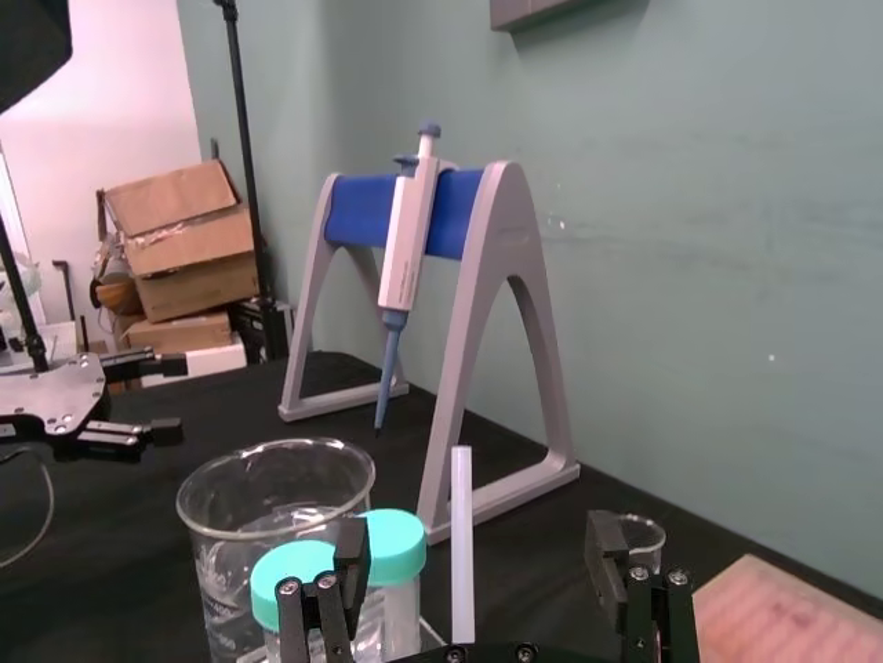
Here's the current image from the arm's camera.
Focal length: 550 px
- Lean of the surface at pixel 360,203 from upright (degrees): 15
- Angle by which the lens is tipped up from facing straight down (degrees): 75
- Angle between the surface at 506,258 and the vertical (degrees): 1
